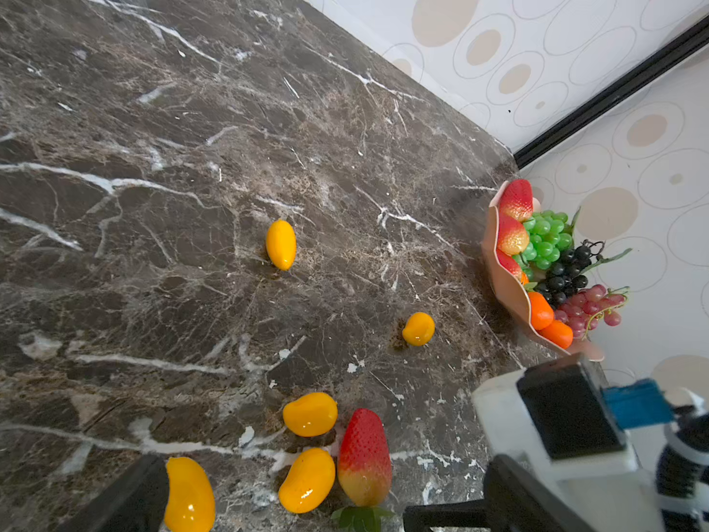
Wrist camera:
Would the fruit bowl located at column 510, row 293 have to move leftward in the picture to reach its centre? yes
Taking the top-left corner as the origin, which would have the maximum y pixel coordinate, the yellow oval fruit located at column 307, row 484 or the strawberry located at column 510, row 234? the yellow oval fruit
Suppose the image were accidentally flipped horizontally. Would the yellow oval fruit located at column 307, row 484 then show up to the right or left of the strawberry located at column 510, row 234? right
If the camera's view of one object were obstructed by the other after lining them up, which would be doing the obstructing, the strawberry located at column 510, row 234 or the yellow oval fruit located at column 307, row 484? the yellow oval fruit
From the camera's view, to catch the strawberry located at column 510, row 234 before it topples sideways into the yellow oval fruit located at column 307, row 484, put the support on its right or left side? left
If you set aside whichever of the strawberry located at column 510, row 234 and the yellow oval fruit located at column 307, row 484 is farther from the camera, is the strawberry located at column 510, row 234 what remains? no
